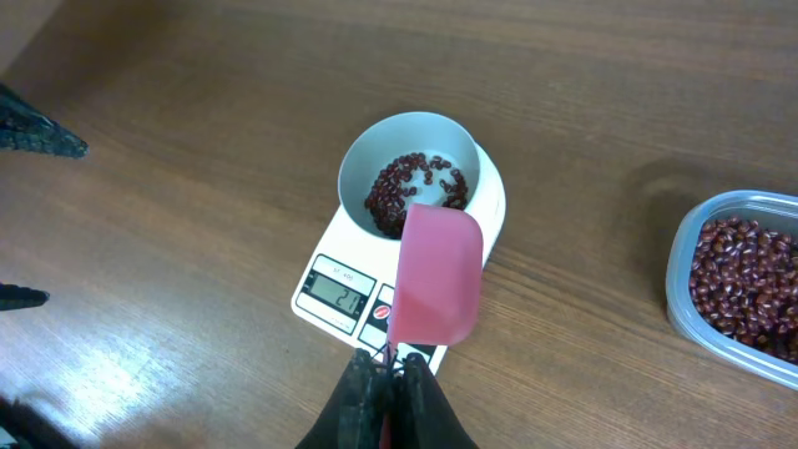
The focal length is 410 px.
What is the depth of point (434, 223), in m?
0.110
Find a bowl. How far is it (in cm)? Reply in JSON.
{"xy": [768, 207], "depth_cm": 27.1}
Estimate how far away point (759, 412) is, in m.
0.285
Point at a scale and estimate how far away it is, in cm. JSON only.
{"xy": [342, 299], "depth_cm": 37.8}
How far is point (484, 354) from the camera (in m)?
0.345
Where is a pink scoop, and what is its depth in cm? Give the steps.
Location: (439, 275)
Opposite edges: (429, 345), (449, 209)
Size in the image = √((449 − 429)² + (345 − 209)²) = 137 px
Physical size ≈ 3.6 cm
Distance from the camera = focal length × physical size / size in the image = 410 × 3.6 / 137 = 10.8 cm
